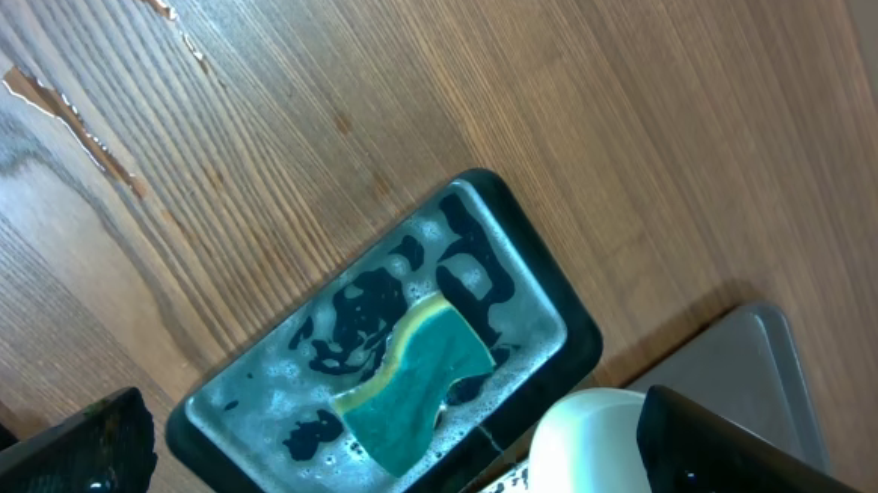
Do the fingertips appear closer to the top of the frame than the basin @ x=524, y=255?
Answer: No.
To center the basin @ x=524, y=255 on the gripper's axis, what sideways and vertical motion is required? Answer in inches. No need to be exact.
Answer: Right 4in; down 4in.
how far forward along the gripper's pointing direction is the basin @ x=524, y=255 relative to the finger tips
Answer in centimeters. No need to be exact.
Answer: Roughly 27cm.
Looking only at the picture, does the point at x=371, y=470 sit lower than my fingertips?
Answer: Yes.
